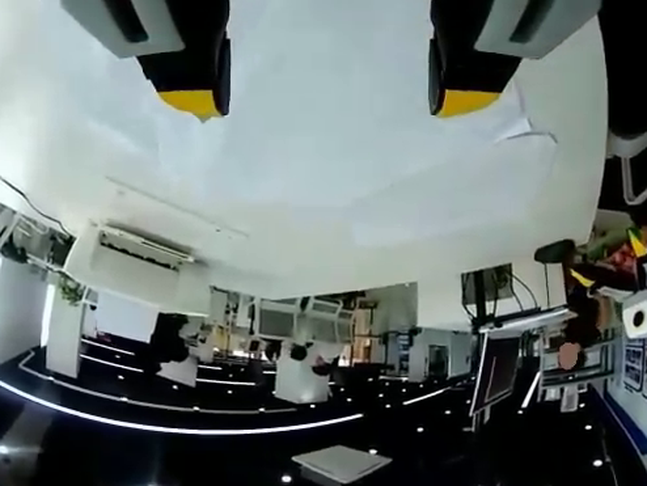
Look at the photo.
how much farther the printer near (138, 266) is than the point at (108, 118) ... 0.4 m
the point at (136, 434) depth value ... 2.4 m
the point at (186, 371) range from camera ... 2.5 m
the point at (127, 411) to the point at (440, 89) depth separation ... 3.1 m
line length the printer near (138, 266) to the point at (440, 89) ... 0.8 m
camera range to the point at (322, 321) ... 3.2 m
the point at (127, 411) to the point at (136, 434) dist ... 1.2 m
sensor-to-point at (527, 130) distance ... 0.2 m
